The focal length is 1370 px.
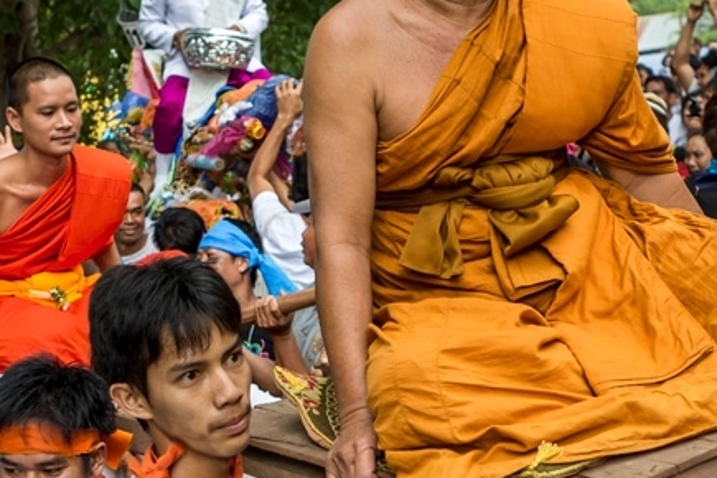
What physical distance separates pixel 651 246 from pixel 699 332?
0.25 m

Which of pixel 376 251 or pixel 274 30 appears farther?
pixel 274 30

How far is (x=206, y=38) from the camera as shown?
785 centimetres

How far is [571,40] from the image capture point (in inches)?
109

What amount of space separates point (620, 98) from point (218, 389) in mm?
1043

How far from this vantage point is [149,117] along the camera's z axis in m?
8.22

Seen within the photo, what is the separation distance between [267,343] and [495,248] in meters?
3.06

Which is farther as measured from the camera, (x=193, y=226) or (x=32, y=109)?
(x=193, y=226)

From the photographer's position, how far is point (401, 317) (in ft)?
8.58

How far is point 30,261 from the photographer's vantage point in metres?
4.95

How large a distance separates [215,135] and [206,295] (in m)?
4.31

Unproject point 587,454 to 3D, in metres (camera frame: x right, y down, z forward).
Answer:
(0.38, 0.36, 2.26)

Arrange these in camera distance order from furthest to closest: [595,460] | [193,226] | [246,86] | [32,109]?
[246,86]
[193,226]
[32,109]
[595,460]

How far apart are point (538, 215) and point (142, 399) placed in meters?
0.89

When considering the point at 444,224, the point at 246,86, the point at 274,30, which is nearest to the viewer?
the point at 444,224

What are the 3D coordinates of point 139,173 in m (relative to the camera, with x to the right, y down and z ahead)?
(-1.30, -0.38, 8.21)

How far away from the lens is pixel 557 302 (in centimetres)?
269

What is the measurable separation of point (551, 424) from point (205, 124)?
518 centimetres

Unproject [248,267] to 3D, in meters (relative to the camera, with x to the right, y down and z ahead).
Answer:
(-0.43, 0.11, 5.37)

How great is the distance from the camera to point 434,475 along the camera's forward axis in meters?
2.26

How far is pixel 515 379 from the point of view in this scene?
7.99 ft

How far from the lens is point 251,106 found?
703 centimetres

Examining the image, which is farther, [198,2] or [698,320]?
[198,2]
